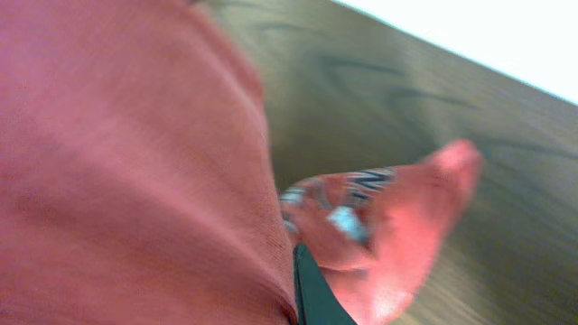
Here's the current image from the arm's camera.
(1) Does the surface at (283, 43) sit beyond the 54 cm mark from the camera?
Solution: nope
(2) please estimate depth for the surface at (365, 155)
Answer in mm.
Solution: around 325 mm
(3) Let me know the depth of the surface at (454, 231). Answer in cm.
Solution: around 28.8 cm
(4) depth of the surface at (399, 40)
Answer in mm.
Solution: around 382 mm
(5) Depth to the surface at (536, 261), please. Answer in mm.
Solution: around 272 mm
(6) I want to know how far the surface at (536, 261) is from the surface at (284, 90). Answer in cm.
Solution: around 31.3 cm
